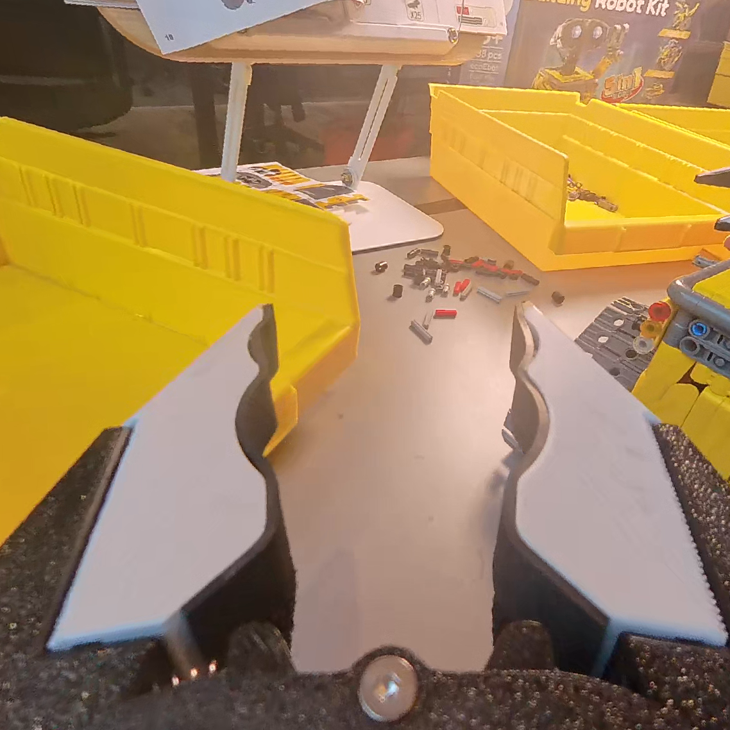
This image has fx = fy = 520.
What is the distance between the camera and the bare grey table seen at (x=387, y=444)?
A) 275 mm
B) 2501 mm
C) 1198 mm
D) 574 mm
A) 275 mm
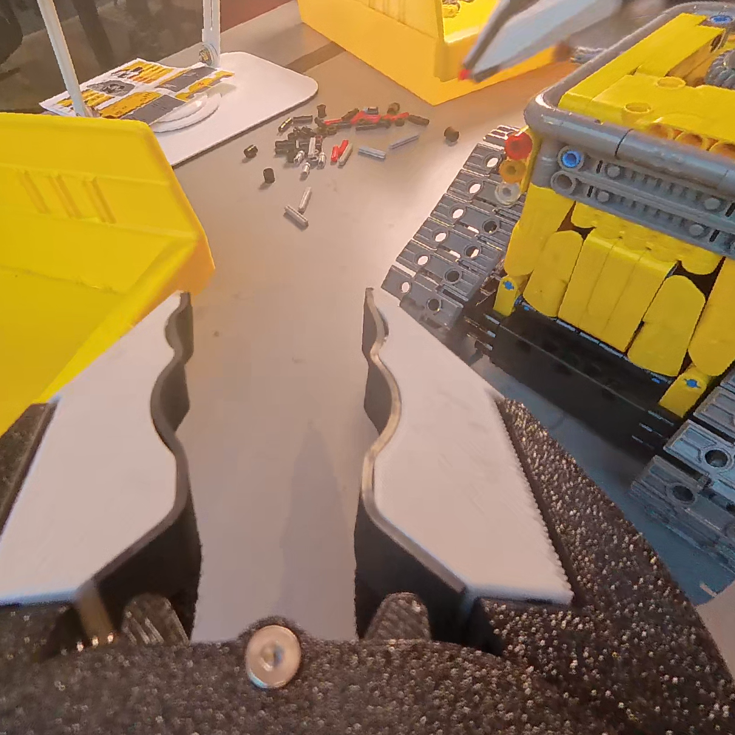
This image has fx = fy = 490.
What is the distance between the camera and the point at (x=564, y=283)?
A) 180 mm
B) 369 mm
A) 180 mm
